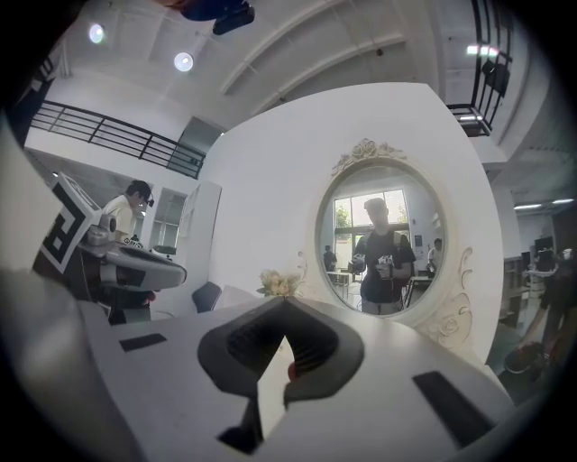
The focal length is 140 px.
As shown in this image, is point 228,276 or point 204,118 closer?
point 228,276

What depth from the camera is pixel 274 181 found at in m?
0.808

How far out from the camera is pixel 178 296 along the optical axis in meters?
1.026

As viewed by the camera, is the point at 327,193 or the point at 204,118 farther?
the point at 204,118

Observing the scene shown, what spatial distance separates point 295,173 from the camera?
0.706 m

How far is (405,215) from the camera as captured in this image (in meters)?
0.381

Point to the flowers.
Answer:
(278,284)

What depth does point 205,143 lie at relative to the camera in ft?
11.582

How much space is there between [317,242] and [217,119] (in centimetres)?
486.5

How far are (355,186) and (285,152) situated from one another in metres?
0.527

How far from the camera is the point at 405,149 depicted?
0.360 metres

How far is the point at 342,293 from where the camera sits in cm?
45.6

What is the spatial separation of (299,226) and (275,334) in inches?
21.23

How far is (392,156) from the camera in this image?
0.385 m

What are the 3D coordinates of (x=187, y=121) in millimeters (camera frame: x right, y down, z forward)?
(-2844, -3059, 2715)

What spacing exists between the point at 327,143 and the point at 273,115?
2.830 ft

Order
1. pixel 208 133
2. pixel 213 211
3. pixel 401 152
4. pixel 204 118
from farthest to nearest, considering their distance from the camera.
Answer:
pixel 208 133
pixel 204 118
pixel 213 211
pixel 401 152

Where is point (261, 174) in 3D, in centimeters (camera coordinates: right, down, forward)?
(-19.7, -39.4, 93.1)
